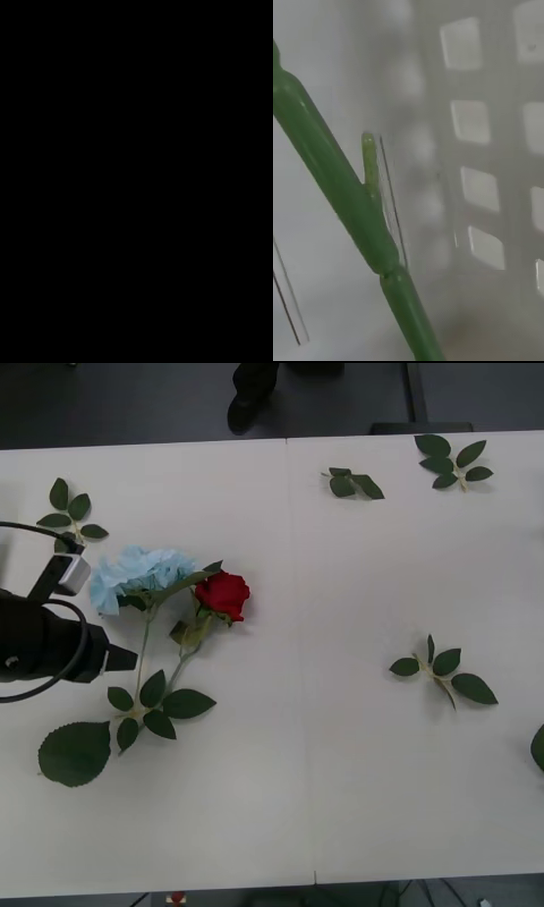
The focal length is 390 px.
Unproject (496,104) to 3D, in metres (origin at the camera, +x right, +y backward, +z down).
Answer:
(0.029, -0.126, -0.024)

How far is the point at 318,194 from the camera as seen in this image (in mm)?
145

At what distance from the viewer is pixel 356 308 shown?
0.519 ft

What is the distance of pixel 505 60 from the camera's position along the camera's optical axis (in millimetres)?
117

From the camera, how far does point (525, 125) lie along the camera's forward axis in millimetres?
118

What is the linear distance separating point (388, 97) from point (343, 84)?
17 mm

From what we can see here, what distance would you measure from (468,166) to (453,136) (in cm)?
1.3

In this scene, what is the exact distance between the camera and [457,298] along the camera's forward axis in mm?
174

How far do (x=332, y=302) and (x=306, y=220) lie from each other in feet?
0.120

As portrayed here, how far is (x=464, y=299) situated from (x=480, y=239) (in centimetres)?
3.5

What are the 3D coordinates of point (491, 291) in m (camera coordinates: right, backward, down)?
(0.035, -0.159, 0.047)

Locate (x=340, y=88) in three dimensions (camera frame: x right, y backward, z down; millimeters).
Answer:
(-24, -141, -32)

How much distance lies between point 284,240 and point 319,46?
0.070 metres

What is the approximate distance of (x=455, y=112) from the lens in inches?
5.68

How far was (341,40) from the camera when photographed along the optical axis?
0.452 ft

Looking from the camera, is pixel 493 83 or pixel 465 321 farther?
pixel 465 321

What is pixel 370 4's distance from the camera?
138mm

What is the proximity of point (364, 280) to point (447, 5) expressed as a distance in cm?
10.7

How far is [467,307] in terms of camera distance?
0.172 m
